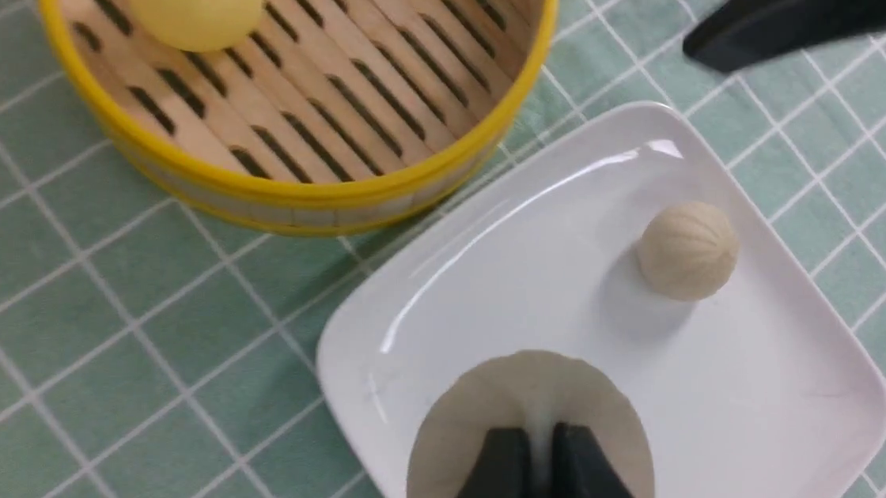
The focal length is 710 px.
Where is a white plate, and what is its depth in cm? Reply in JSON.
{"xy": [745, 376], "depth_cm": 39.4}
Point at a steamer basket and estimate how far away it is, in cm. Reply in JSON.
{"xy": [313, 129], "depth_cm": 34.0}
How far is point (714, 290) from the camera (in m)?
0.38
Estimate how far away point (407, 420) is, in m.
0.34
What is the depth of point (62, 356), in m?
0.32
